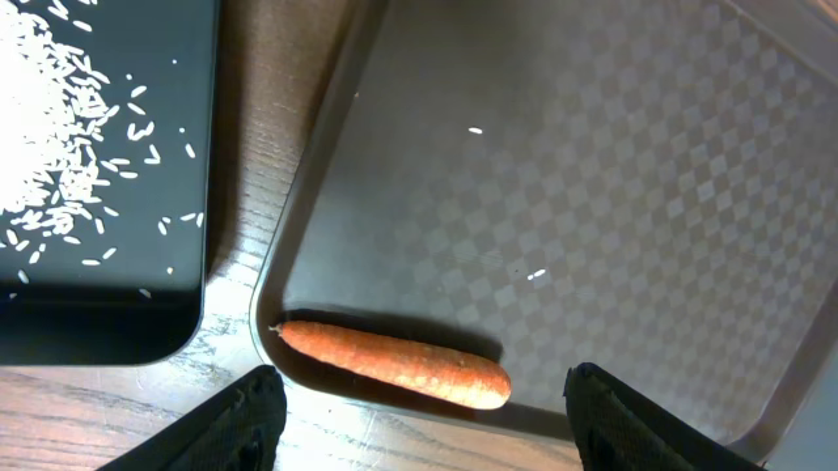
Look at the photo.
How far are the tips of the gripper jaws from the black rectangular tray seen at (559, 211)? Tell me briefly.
It measures 17.8 centimeters.
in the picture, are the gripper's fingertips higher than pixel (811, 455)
Yes.
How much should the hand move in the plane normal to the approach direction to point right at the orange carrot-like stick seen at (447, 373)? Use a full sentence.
The gripper should go 1.4 centimeters to the right and 9.3 centimeters down.
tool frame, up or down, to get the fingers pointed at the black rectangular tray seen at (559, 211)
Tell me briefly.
It's down in the gripper's frame.
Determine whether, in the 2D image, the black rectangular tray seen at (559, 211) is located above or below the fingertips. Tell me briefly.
In the 2D image, the black rectangular tray seen at (559, 211) is above the fingertips.
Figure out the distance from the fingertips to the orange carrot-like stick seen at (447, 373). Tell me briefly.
roughly 13.7 centimeters
